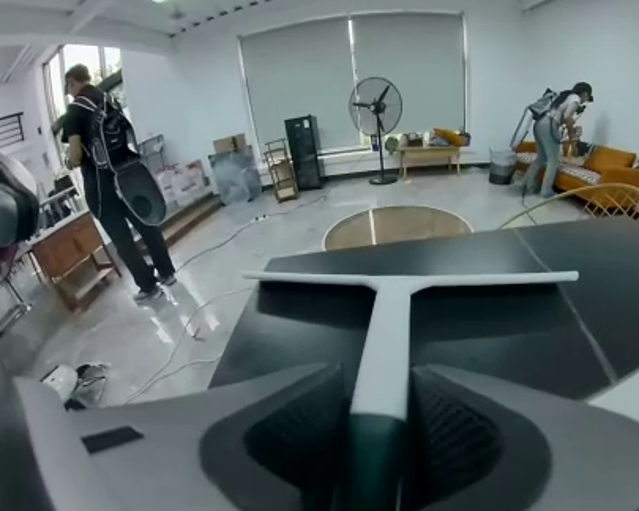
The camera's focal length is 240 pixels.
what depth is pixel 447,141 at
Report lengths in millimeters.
2770 millimeters
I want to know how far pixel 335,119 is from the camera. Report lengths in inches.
131.4 inches
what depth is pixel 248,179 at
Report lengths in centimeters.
348.9 centimeters
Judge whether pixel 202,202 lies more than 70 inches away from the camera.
yep
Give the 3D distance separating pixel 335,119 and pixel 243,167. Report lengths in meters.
1.537 meters
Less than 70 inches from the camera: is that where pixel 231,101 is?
nope
